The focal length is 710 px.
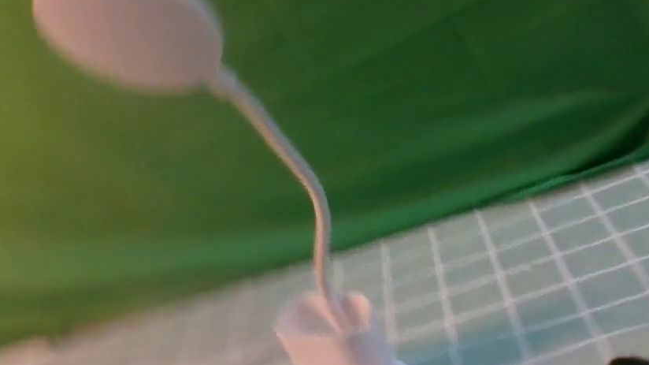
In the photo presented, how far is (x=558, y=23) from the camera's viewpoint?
586 mm

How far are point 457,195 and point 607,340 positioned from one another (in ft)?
0.754

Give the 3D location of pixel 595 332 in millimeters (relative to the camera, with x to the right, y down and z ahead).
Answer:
(179, 99, 459)

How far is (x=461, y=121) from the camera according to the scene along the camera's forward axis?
2.055 feet

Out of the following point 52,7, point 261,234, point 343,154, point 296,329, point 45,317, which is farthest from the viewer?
point 45,317

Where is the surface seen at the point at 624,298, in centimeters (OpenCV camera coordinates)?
(20.5, 7.9, 47.4)

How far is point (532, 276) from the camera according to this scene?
1.755 feet

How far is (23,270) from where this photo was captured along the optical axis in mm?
731

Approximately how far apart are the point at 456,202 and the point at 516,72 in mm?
127

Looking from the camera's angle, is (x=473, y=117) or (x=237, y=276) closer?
(x=473, y=117)

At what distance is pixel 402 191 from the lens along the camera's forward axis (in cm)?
65.9

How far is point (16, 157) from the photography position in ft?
2.222

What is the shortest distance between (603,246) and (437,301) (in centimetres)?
13.4

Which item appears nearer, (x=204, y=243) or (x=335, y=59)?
(x=335, y=59)

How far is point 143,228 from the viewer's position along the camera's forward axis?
2.312ft

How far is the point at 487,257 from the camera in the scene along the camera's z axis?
1.898 feet

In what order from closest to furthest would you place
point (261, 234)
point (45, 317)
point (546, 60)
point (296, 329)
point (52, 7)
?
point (52, 7) → point (296, 329) → point (546, 60) → point (261, 234) → point (45, 317)

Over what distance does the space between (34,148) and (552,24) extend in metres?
0.468

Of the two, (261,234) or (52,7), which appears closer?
(52,7)

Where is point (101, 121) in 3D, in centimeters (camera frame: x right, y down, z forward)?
(-19.6, -5.3, 65.3)

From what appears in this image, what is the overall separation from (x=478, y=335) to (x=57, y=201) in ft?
1.382

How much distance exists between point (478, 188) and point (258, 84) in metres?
0.217

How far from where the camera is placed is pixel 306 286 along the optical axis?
64.7 cm
